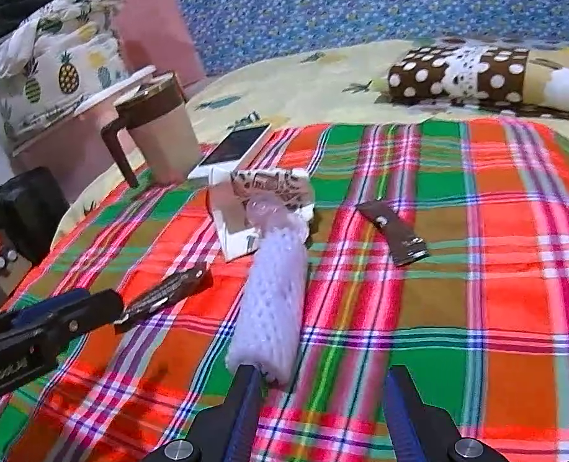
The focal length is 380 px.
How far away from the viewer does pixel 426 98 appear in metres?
0.698

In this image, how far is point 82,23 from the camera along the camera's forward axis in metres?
0.938

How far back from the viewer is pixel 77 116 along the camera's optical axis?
996mm

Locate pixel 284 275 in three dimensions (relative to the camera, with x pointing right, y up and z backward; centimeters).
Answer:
(0.0, -2.8, -23.6)

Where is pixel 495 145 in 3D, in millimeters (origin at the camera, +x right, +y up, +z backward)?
(210, 94, -339)

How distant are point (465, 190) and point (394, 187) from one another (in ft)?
0.209

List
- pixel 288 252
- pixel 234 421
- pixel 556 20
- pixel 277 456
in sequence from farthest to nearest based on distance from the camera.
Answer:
pixel 556 20
pixel 288 252
pixel 277 456
pixel 234 421

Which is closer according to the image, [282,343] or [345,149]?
[282,343]

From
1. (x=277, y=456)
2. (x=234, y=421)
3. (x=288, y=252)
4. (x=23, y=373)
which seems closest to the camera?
(x=234, y=421)

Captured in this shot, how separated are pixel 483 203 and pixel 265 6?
1342mm

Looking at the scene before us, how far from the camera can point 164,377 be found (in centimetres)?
22.7

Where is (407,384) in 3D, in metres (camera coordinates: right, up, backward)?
(0.036, -0.044, -0.100)

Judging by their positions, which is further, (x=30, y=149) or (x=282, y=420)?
(x=30, y=149)

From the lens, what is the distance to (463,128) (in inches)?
14.73

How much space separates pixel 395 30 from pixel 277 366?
4.433ft

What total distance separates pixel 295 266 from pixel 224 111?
869 millimetres

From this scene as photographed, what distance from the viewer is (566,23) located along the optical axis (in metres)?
0.929

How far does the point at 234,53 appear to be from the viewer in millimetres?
1440

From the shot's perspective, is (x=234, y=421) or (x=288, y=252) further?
(x=288, y=252)

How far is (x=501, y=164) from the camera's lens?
30.7cm

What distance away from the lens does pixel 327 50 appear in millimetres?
1300

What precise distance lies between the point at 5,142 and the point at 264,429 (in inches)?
55.61

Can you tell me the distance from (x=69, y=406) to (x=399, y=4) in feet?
4.650
